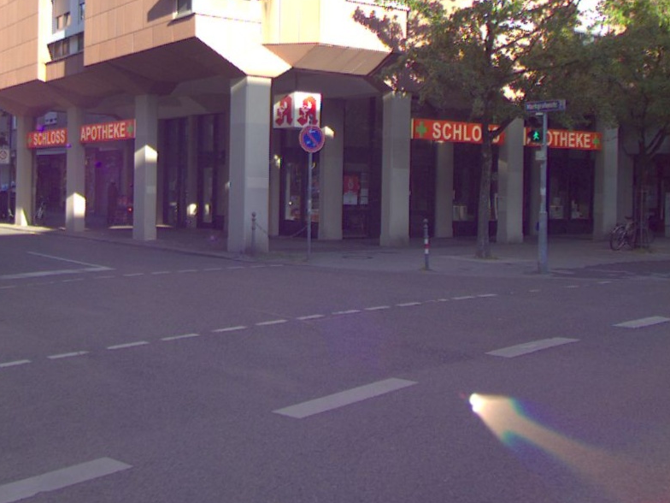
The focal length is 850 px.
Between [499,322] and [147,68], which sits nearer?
[499,322]

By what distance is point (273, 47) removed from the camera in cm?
2076

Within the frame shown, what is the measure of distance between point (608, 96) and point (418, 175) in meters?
6.74

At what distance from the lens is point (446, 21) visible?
19.7 metres

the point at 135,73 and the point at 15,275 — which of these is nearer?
the point at 15,275

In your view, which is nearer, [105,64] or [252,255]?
[252,255]

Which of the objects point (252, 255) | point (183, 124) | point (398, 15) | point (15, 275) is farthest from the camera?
point (183, 124)

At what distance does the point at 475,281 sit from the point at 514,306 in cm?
356

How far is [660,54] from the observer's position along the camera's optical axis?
23.6 meters

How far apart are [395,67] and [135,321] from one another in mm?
12809

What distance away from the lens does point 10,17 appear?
1112 inches

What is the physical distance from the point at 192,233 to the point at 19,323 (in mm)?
17083

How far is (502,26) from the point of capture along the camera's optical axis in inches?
797

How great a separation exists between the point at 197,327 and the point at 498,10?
40.1 ft

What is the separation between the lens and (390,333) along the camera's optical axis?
9.17 m

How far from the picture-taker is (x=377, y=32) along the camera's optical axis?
71.1ft

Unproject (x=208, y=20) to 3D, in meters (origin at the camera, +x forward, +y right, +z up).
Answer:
(19.48, -2.91, 5.20)

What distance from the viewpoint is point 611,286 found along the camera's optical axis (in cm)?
1540

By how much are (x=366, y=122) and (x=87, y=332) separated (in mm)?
25796

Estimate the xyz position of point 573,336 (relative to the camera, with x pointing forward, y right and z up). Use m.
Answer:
(9.35, 2.33, -0.80)

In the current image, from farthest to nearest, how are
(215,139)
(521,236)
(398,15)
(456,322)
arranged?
1. (215,139)
2. (521,236)
3. (398,15)
4. (456,322)

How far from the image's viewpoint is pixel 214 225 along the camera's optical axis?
3096 centimetres

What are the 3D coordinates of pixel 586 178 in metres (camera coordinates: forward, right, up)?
(35.13, 9.35, 2.75)
